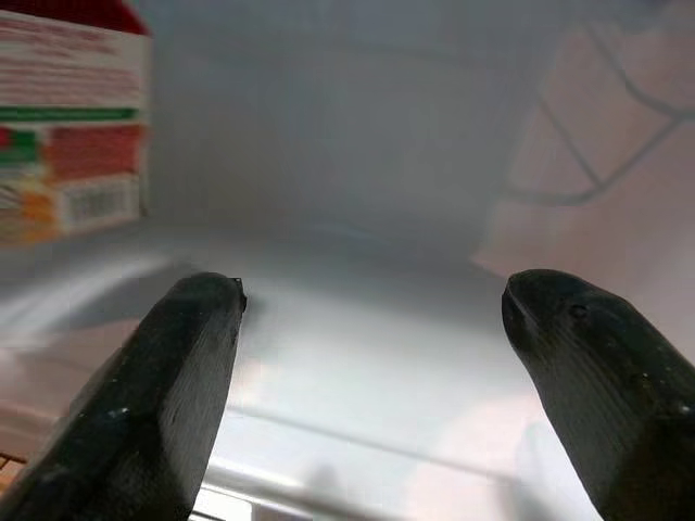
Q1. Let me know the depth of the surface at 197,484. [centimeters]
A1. 7.3

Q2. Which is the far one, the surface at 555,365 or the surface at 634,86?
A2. surface at 634,86

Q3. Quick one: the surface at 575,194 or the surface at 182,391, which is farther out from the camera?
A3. surface at 575,194

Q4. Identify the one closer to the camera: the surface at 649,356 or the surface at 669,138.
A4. surface at 649,356

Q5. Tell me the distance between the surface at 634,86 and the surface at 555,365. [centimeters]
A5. 19.2

